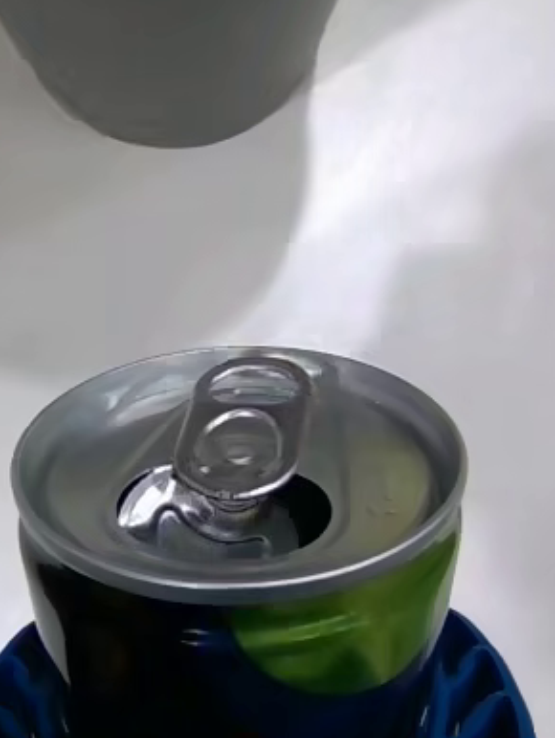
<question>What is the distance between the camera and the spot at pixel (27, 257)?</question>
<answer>~36.3 centimeters</answer>
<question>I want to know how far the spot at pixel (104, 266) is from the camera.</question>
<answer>~36.5 centimeters</answer>
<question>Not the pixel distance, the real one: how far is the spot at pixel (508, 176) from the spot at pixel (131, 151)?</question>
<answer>~19.1 centimeters</answer>
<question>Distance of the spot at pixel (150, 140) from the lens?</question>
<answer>~36.3 centimeters</answer>
